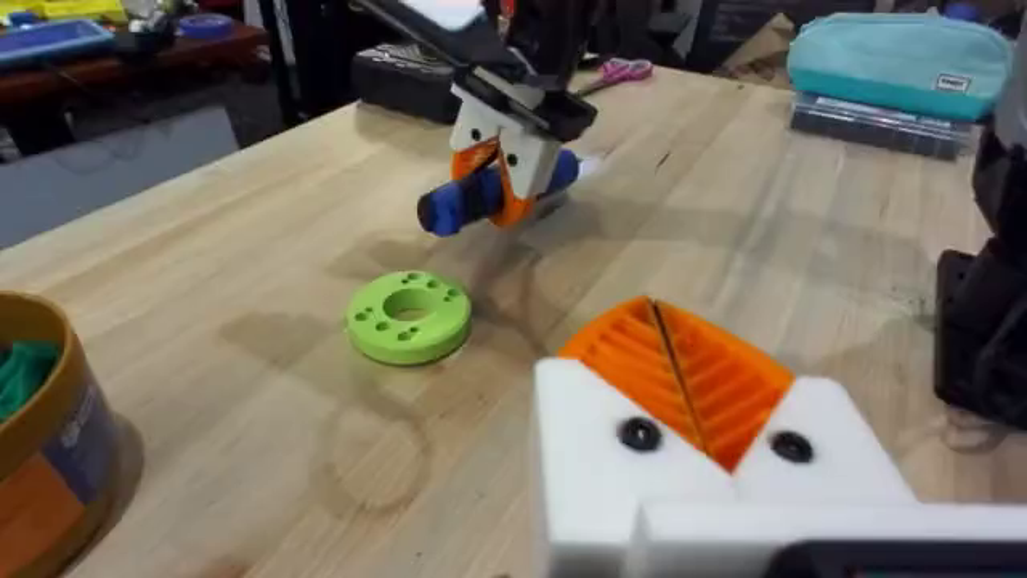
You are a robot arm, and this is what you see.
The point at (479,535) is 0.0 cm above the tabletop.
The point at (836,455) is 21.4 cm above the tabletop.
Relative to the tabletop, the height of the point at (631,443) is 21.4 cm.
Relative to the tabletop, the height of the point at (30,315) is 8.8 cm.
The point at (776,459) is 21.4 cm above the tabletop.
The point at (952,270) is 1.5 cm above the tabletop.
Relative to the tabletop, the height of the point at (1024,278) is 7.3 cm.
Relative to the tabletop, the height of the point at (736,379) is 20.8 cm.
